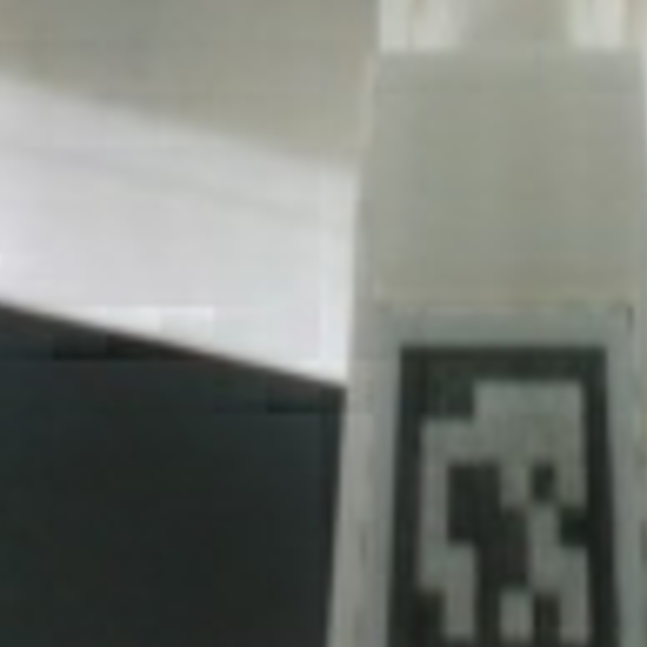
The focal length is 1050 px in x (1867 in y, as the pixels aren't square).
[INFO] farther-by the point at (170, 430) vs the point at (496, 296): 5.7 inches
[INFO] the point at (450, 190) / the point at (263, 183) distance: 2.8 inches
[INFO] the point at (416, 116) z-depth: 3.5 inches
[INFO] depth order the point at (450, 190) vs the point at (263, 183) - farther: the point at (263, 183)
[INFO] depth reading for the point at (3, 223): 6.4 inches
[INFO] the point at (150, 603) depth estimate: 10.1 inches
